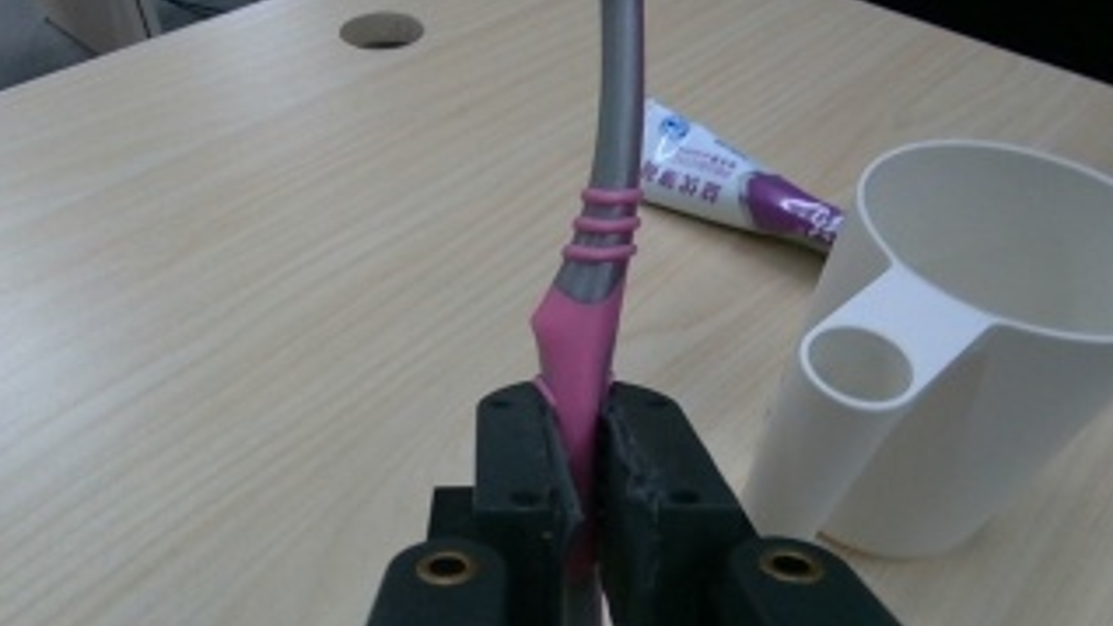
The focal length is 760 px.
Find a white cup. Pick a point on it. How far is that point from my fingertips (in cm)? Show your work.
Where the fingertips would meet: at (576, 442), depth ≈ 11.4 cm
White cup: at (995, 340), depth ≈ 15.6 cm
Forward = object depth - fingertip depth = 15.6 - 11.4 = 4.2 cm
Right of the fingertips ≈ 9.0 cm
Down from the fingertips ≈ -1.8 cm
Straight-line distance = √(forward² + right² + down²) = √(4.2² + 9.0² + (-1.8)²) = 10.1 cm
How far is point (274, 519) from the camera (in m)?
0.231
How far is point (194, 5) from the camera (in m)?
1.773
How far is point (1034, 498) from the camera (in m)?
0.244
